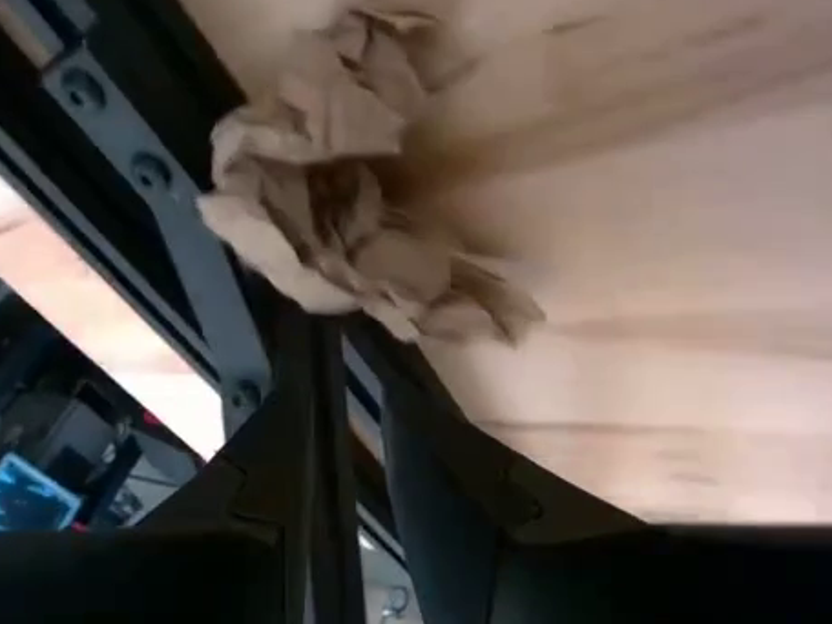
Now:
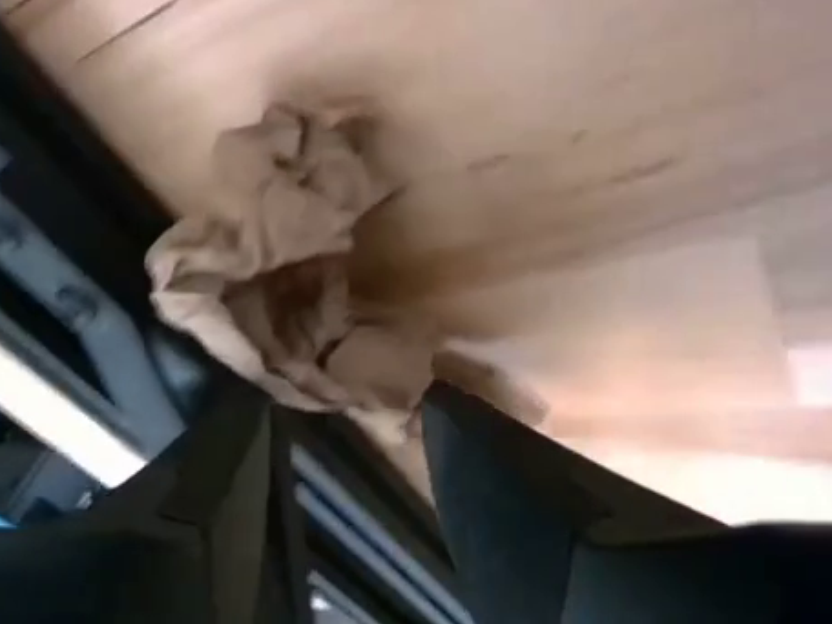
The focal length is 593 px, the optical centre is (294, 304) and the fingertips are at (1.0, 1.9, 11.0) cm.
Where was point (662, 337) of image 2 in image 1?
[720, 225]
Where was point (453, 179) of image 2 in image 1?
[530, 46]
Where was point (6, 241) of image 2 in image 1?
[89, 103]
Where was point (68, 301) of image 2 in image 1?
[142, 168]
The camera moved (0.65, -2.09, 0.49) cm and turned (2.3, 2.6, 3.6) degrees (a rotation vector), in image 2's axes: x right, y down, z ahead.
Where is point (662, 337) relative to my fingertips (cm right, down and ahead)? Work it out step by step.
Match in image 1: (720, 225)
Lens distortion: small
Without the rotation = (720, 225) rotated by (-2.3, -2.6, -3.6) degrees = (674, 226)
Disparity in y = 226 - 337 = -111 px
Pixels from centre = 226 - 304 = -78 px
Depth = (focal length * move down - pixels from centre * move ahead) / disparity = (593 * (-2.09) - (-78) * 0.49) / (-111) = (-1239.37 - (-38.22)) / (-111) = -1201.15 / (-111) = 10.8 cm
Right of the camera = (x - centre x) * depth / focal length = (662 - 294) * 10.8 / 593 = 6.7 cm
Down from the camera = (y - centre y) * depth / focal length = (337 - 304) * 10.8 / 593 = 0.6 cm
From the fingertips = (right, down, depth) - fingertips = (6.7, 0.6, 10.8) - (1.0, 1.9, 11.0) = (5.7, -1.3, -0.2) cm
Between the fingers? no
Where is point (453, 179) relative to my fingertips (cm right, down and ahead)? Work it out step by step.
Match in image 1: (530, 46)
Lens distortion: small
Without the rotation = (530, 46) rotated by (-2.3, -2.6, -3.6) degrees = (480, 65)
Disparity in y = 65 - 179 = -114 px
Pixels from centre = 65 - 304 = -239 px
Depth = (focal length * move down - pixels from centre * move ahead) / disparity = (593 * (-2.09) - (-239) * 0.49) / (-114) = (-1239.37 - (-117.11)) / (-114) = -1122.26 / (-114) = 9.8 cm
Right of the camera = (x - centre x) * depth / focal length = (453 - 294) * 9.8 / 593 = 2.6 cm
Down from the camera = (y - centre y) * depth / focal length = (179 - 304) * 9.8 / 593 = -2.1 cm
From the fingertips = (right, down, depth) - fingertips = (2.6, -2.1, 9.8) - (1.0, 1.9, 11.0) = (1.6, -4.0, -1.2) cm
Between the fingers? no
